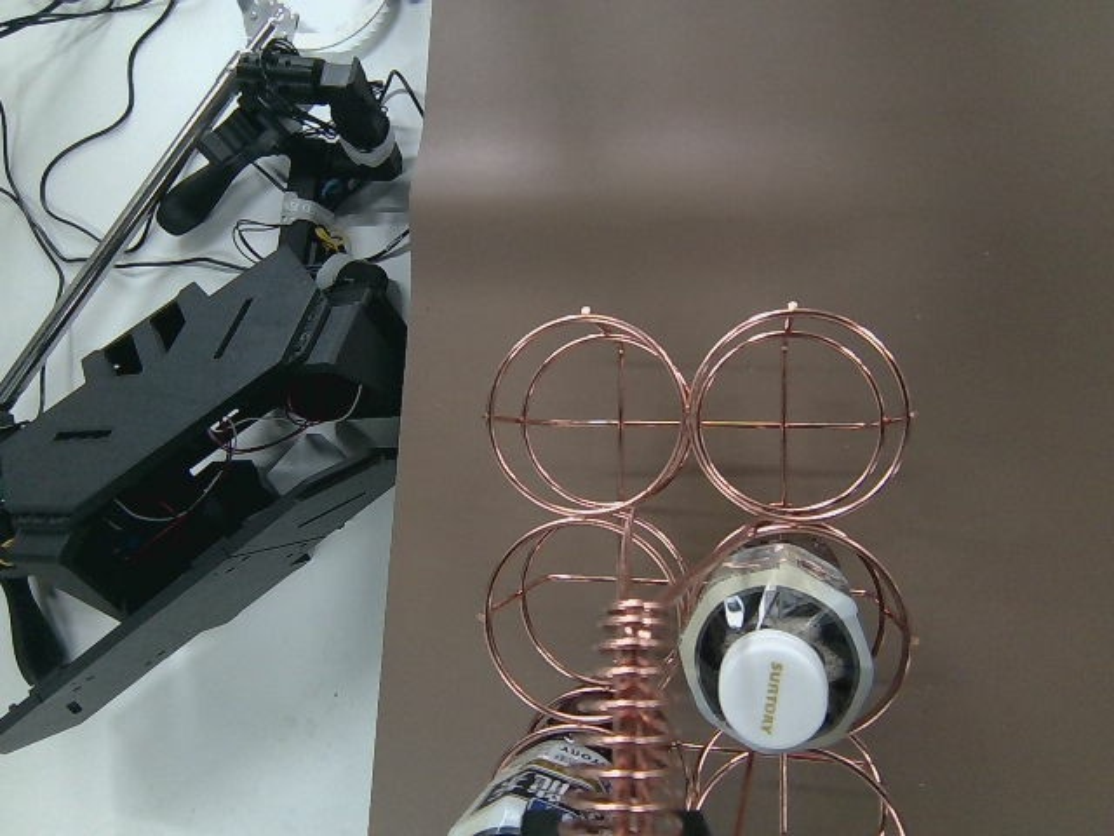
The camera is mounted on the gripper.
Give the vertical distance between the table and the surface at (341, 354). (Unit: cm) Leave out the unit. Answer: 3.0
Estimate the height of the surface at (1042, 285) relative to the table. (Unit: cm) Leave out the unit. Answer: 0.0
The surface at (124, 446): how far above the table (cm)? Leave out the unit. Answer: 6.8
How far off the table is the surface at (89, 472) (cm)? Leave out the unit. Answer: 7.6
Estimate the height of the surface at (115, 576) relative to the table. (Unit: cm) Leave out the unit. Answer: 4.2
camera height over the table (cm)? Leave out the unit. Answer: 49.0
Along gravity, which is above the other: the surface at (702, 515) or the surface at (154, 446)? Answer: surface at (154, 446)
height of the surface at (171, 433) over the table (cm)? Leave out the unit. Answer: 6.9
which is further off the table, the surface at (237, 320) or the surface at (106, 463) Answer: surface at (106, 463)
